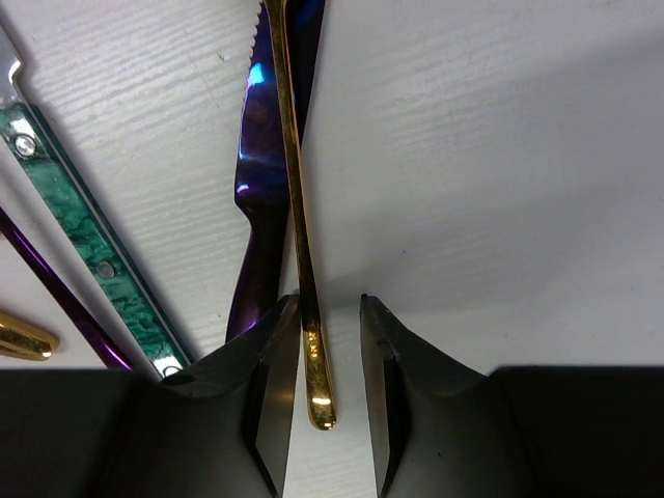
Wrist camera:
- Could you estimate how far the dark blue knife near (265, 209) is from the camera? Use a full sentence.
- The estimated depth of the dark blue knife near (265, 209) from the camera is 13.6cm.
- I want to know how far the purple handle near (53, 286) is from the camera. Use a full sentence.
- From the viewpoint of this photo, the purple handle near (53, 286) is 14.3cm away.
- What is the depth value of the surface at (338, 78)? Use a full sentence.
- Looking through the camera, the surface at (338, 78) is about 12.5cm away.
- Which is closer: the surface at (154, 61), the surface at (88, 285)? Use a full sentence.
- Out of the surface at (154, 61) and the surface at (88, 285), closest to the camera is the surface at (154, 61).
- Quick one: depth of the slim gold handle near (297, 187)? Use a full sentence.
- Measured from the camera, the slim gold handle near (297, 187) is 13.3cm away.
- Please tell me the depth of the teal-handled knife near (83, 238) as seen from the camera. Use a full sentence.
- From the lens, the teal-handled knife near (83, 238) is about 13.7cm away.
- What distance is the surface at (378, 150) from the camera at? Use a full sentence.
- The surface at (378, 150) has a depth from the camera of 13.1cm.
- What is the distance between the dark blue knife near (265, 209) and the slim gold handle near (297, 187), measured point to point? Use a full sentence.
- The dark blue knife near (265, 209) and the slim gold handle near (297, 187) are 1.3cm apart.
